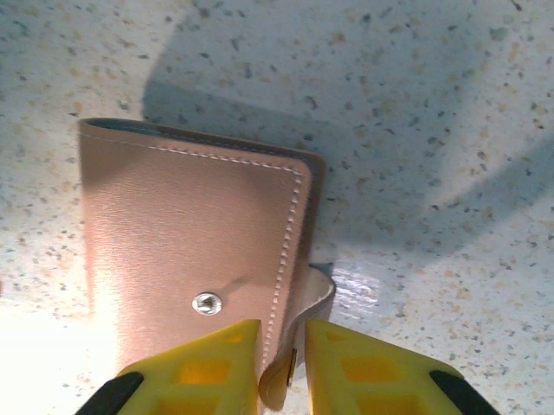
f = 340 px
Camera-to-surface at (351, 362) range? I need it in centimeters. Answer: 7.0 cm
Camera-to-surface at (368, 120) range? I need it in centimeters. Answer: 10.3 cm
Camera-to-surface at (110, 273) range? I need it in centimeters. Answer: 11.2 cm
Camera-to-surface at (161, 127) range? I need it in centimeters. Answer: 10.1 cm
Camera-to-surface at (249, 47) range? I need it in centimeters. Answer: 10.2 cm
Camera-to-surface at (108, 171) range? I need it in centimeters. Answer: 9.6 cm
